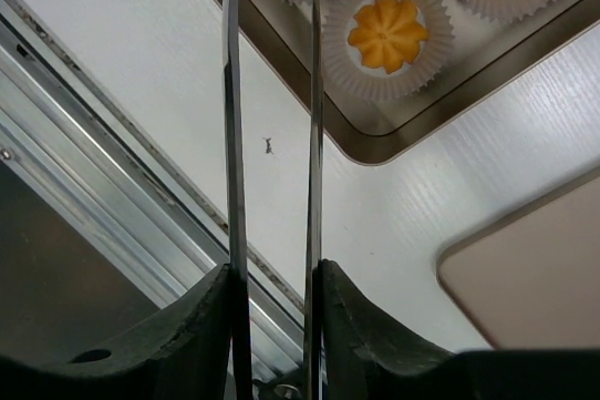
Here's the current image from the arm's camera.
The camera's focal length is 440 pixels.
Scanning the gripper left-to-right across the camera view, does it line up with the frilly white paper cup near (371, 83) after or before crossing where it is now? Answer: After.
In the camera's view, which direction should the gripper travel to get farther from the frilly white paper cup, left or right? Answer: Left.
